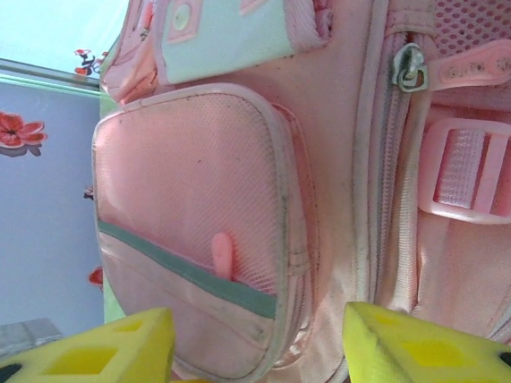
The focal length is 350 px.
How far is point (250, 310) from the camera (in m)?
0.148
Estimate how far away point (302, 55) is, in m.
0.135
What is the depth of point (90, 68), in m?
0.709
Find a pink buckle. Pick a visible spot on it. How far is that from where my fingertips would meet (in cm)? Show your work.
Where the fingertips would meet: pixel (257, 321), depth ≈ 9.3 cm
Pink buckle: pixel (477, 171), depth ≈ 11.1 cm
Ahead = object depth - fingertip depth = 11.1 - 9.3 = 1.8 cm
Right of the fingertips ≈ 7.1 cm
Down from the fingertips ≈ -4.1 cm
Straight-line distance = √(ahead² + right² + down²) = √(1.8² + 7.1² + (-4.1)²) = 8.4 cm
